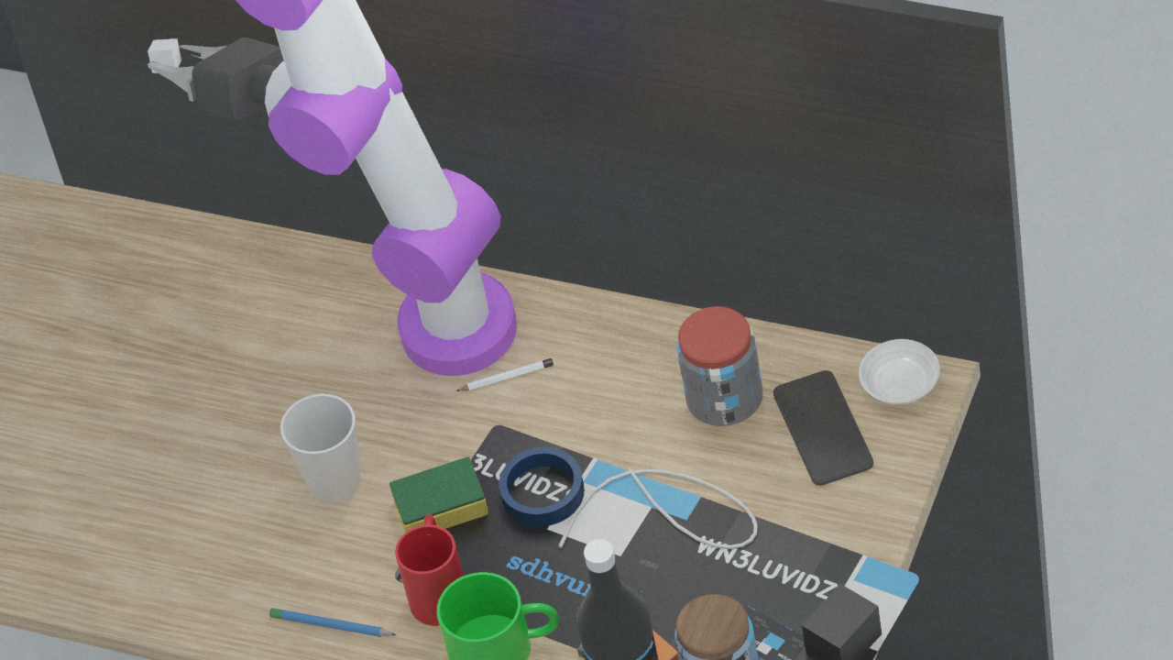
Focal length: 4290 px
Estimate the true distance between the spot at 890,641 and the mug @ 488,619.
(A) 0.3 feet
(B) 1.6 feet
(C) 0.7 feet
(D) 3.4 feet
(D) 3.4 feet
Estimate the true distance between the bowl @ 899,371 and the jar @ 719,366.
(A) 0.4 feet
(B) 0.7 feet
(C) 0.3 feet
(B) 0.7 feet
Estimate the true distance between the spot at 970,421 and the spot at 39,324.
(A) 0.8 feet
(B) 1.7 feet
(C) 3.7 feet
(C) 3.7 feet
